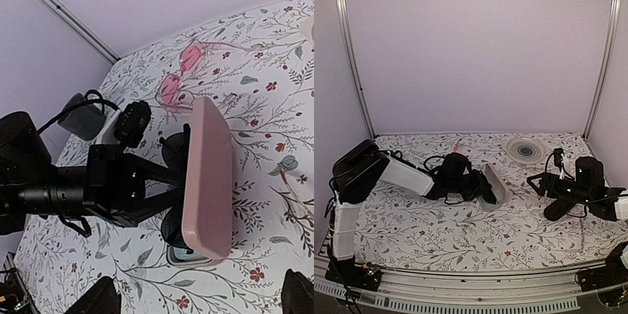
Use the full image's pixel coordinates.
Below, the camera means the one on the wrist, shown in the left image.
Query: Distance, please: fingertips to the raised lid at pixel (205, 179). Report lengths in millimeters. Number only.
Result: 136
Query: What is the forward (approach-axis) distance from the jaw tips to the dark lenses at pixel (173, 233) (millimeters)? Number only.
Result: 145
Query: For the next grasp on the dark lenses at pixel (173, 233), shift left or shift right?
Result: left
